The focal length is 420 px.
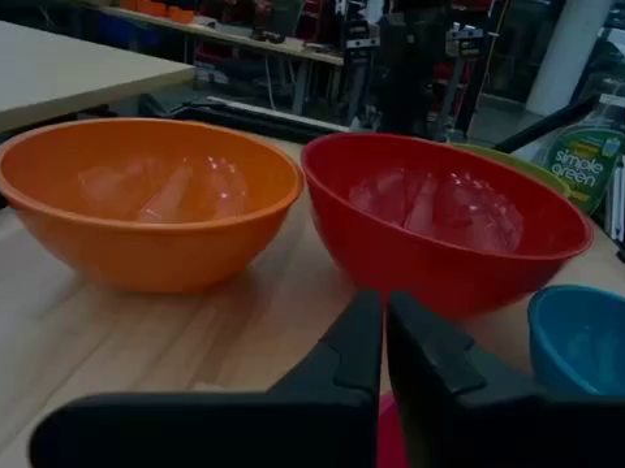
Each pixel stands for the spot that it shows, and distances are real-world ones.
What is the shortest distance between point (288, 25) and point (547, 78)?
301.0 centimetres

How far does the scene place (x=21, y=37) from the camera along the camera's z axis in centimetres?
98.2

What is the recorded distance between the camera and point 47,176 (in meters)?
0.351

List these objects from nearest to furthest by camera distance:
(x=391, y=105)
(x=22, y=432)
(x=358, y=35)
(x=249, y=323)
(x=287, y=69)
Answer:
(x=22, y=432)
(x=249, y=323)
(x=358, y=35)
(x=391, y=105)
(x=287, y=69)

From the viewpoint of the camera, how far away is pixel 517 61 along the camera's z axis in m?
4.486

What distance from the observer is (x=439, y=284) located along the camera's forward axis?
0.291 m

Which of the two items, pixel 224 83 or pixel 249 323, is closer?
pixel 249 323

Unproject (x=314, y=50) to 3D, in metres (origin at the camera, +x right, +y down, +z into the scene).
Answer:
(0.019, -1.270, 2.920)

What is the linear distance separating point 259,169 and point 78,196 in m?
0.153

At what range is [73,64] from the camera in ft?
2.780

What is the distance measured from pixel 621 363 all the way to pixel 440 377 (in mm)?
349

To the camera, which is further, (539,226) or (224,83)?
(224,83)

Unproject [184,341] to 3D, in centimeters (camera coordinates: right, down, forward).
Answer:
(-9.2, 7.8, 31.5)

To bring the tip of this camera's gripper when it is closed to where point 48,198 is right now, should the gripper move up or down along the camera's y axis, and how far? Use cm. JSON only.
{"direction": "up", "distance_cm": 4.8}

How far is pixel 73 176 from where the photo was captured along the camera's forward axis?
0.373 m

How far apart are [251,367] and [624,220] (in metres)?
0.629

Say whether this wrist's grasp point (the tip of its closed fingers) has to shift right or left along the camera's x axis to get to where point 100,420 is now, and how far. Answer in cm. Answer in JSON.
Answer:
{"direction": "left", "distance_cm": 3.8}

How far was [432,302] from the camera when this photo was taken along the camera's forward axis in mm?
307

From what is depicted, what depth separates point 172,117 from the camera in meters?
0.727

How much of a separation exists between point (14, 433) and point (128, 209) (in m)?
0.197

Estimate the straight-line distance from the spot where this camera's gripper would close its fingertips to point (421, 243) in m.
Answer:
0.175

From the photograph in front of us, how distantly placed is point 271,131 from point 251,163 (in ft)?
1.197

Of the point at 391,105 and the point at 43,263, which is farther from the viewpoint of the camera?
the point at 391,105

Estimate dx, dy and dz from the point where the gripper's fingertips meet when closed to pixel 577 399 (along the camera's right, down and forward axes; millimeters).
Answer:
(2, -6, -74)

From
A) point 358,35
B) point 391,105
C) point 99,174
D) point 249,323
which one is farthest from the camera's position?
point 391,105

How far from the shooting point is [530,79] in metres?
4.506

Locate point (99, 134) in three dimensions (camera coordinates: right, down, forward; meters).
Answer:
(-0.190, -0.089, 0.396)
